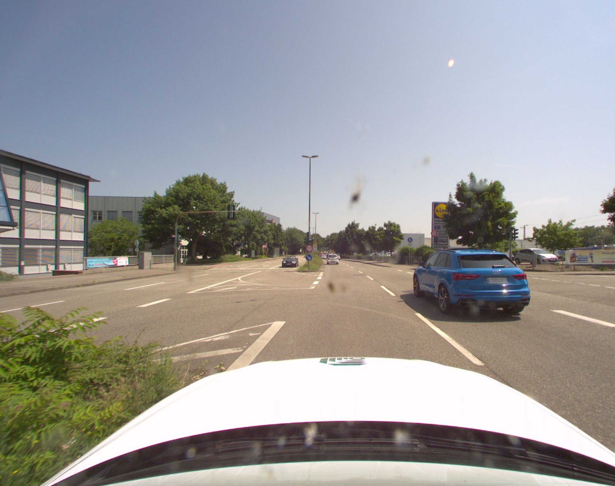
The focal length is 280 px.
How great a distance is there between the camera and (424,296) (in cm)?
868

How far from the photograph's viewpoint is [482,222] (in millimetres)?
22060

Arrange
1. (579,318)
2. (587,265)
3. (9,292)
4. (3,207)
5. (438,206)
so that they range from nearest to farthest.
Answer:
(579,318)
(9,292)
(587,265)
(3,207)
(438,206)

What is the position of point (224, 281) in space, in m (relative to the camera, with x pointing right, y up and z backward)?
(-4.65, -2.19, -16.62)

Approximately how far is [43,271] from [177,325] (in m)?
34.6

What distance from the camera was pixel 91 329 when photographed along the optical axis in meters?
2.88

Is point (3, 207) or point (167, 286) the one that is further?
point (3, 207)

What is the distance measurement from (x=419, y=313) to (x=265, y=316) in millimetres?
3741

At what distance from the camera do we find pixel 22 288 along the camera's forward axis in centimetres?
1435

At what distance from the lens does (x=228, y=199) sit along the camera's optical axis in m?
52.7

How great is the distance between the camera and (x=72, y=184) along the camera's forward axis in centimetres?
3484

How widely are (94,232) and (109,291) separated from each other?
48466 mm

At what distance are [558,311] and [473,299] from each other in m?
3.10

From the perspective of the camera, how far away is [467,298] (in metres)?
5.25

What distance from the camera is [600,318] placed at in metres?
5.32

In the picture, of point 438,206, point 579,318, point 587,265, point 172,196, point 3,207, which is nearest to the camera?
point 579,318

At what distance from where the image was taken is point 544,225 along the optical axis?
3858 centimetres

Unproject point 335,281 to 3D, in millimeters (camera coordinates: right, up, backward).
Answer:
(1568, -2059, -14861)

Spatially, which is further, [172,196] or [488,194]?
[172,196]

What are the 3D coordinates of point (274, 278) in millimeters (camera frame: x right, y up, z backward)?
(-1968, -2233, -17835)

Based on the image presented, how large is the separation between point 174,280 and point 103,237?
141 ft

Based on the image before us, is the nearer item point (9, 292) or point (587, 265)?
point (9, 292)

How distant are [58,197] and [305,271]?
28499 millimetres
